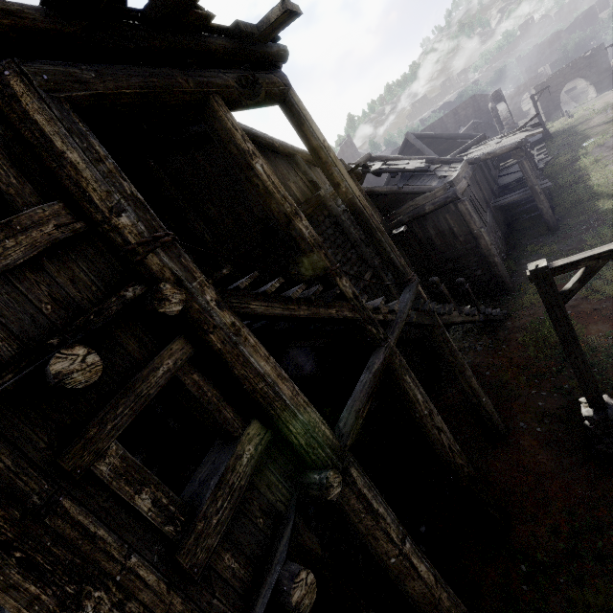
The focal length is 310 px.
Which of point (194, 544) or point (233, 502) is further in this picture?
point (233, 502)

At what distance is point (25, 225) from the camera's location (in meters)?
2.54

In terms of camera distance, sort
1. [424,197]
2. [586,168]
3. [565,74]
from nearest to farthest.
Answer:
[424,197], [586,168], [565,74]

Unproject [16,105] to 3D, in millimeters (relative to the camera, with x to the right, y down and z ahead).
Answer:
(-2518, -1744, 2664)

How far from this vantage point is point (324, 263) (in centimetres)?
499

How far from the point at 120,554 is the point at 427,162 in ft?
63.5

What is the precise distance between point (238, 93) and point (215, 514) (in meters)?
5.55

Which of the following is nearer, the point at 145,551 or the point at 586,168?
the point at 145,551

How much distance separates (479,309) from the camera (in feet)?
33.5

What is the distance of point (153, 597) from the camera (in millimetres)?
2379

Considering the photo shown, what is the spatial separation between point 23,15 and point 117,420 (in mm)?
3570

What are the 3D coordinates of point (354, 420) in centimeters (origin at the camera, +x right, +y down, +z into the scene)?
(67, 159, 426)

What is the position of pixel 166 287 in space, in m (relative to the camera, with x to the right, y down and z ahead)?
(-1.34, -0.18, 2.93)

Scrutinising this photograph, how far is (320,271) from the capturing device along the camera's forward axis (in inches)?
198

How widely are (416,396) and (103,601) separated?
16.2 feet

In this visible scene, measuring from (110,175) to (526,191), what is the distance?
770 inches

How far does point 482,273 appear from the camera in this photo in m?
13.9

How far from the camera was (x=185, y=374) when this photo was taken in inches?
121

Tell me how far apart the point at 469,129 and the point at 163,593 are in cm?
5291

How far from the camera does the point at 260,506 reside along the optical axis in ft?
10.5

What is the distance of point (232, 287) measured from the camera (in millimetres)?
3693

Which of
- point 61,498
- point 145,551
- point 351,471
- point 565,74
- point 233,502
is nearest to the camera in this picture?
point 61,498

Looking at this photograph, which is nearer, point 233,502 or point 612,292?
point 233,502
